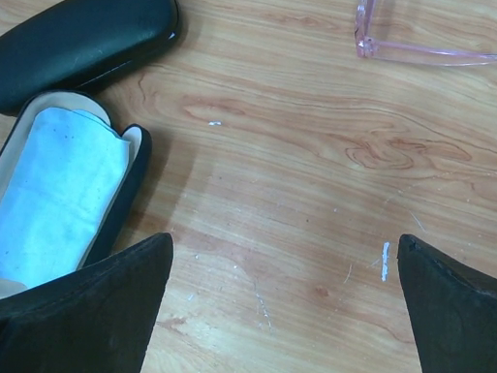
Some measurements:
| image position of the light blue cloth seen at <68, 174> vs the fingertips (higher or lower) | higher |
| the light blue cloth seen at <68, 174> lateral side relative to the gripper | left |
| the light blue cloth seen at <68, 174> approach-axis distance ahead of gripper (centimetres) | 10.8 |
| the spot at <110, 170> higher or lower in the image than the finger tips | higher |
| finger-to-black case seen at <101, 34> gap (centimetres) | 21.5 |
